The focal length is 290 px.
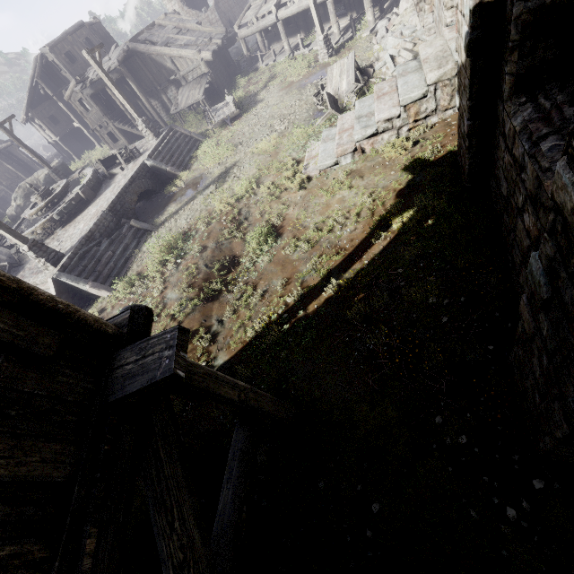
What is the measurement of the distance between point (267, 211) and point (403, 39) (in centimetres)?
945

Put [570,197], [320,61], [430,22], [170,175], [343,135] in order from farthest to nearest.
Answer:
[320,61]
[170,175]
[430,22]
[343,135]
[570,197]

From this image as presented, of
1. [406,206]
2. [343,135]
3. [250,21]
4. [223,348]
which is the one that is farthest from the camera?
[250,21]

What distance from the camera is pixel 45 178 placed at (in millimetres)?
28781

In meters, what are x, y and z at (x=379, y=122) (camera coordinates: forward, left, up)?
(8.78, -2.84, 5.04)

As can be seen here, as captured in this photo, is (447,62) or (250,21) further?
(250,21)

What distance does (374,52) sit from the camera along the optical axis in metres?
14.1

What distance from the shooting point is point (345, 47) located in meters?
17.0

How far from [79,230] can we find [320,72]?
15498mm

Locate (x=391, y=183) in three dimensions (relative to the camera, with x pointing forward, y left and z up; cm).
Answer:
(807, -294, 291)

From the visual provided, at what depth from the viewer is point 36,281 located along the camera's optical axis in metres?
11.8

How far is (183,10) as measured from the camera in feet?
114

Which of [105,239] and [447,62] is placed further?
[105,239]

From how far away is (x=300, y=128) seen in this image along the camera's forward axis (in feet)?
40.0

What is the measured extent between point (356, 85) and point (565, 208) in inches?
505

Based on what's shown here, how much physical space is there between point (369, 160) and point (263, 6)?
19.7 meters

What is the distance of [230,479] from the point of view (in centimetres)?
331

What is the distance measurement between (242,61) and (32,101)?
24417 mm

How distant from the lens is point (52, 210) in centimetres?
1608

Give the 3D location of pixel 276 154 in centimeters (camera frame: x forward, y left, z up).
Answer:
(1272, 46, 586)

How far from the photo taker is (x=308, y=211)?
32.6 feet

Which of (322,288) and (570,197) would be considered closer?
(570,197)

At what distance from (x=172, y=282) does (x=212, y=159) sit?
8399 mm
